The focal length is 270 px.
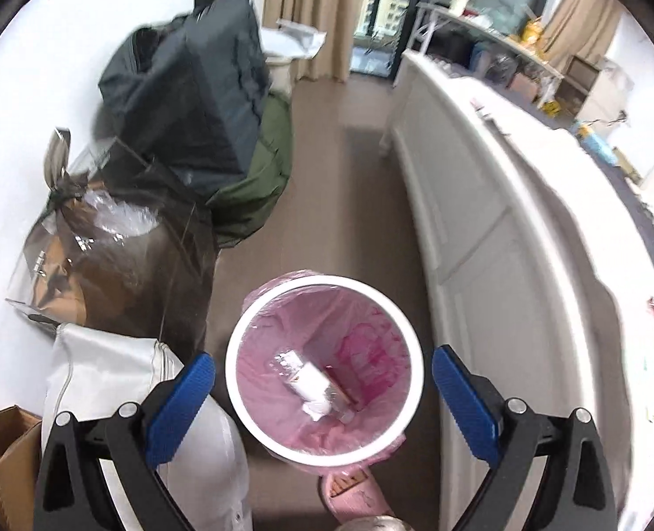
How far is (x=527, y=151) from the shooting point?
0.30m

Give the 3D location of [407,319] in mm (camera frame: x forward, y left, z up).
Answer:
(688, -215, -141)

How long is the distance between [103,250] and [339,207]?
27.97 inches

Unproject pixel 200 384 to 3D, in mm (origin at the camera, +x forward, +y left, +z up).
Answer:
(90, 49, -46)

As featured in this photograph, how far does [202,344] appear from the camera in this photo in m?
0.56

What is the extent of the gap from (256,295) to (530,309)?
0.40m

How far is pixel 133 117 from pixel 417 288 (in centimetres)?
78.3

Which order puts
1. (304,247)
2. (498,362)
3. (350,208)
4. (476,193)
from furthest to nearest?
(350,208), (304,247), (476,193), (498,362)

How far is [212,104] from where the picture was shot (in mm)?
372

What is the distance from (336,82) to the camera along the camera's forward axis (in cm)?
154.1

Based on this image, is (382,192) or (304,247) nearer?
(304,247)

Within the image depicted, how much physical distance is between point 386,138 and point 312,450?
1.08 metres

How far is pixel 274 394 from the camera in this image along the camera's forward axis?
0.43 metres

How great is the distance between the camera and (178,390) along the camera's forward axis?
0.242 feet

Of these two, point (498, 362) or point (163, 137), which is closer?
point (498, 362)

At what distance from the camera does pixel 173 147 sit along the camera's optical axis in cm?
40.7

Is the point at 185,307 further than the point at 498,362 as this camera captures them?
Yes

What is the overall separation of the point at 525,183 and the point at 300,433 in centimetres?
49.2

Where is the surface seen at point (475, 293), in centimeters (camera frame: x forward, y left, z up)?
(43.6, -26.9, -4.8)

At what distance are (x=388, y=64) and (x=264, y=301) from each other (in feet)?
8.79

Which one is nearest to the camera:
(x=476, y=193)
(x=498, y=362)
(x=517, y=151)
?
(x=517, y=151)

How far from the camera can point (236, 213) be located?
0.64 meters

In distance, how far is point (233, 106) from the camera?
437 mm
